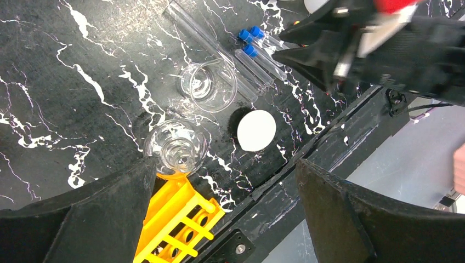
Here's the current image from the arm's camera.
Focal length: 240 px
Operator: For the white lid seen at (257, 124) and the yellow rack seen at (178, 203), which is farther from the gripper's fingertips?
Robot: the white lid
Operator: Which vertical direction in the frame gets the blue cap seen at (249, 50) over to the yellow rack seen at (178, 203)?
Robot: down
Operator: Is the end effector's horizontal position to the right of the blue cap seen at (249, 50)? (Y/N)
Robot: N
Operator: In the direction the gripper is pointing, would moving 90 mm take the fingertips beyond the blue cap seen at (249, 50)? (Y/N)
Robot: N
